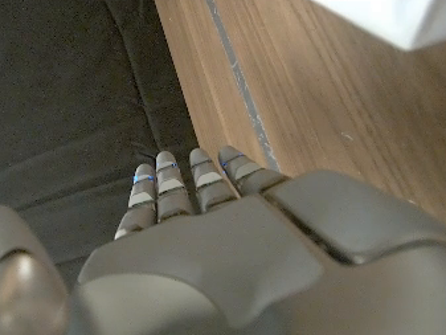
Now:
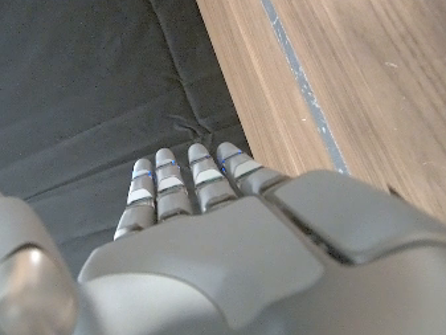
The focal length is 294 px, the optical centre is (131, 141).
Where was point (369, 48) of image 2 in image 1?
[325, 114]
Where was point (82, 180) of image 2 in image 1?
[35, 208]
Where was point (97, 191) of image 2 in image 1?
[50, 221]
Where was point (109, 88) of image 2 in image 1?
[69, 109]
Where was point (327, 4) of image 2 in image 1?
[284, 60]
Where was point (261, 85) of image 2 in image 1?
[221, 123]
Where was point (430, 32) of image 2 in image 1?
[387, 113]
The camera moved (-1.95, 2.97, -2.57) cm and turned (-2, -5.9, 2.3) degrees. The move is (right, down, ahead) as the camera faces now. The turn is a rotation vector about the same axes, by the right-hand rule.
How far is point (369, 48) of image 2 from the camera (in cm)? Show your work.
In image 1: (325, 114)
Lens distortion: small, but non-square pixels can throw off triangulation
Depth by eye ≈ 19.6 cm
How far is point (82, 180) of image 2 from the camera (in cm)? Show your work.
In image 1: (35, 208)
Lens distortion: small, but non-square pixels can throw off triangulation
Depth by eye ≈ 60.1 cm
